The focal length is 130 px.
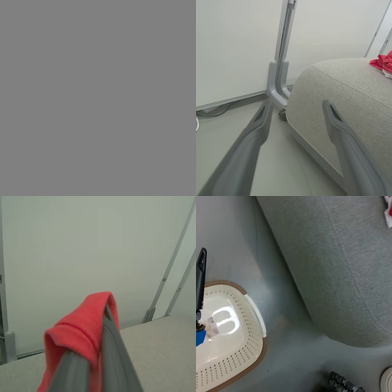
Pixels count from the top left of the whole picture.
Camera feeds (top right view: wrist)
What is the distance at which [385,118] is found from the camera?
10.01 inches

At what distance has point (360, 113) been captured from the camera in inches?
11.15

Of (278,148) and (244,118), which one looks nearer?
(278,148)

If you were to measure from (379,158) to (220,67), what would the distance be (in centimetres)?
55.2

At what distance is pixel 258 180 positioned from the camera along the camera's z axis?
16.49 inches

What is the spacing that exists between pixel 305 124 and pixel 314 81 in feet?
0.439

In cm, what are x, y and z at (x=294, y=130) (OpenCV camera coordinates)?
(0.2, 11.3, 46.9)

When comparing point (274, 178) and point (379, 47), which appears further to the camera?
point (379, 47)

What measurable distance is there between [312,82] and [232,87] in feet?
1.210

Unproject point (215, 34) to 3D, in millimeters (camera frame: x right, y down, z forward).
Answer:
(-250, -203, 426)

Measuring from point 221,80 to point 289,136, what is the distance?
0.352 m

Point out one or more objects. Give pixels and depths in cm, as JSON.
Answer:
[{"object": "light-grey seat", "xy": [387, 122], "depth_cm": 25.1}]

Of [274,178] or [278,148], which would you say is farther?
[278,148]

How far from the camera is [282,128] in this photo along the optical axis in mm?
613

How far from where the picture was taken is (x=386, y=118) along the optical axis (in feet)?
0.831

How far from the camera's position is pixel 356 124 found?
288 millimetres

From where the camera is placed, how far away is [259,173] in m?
0.436

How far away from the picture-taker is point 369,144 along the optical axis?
273 millimetres
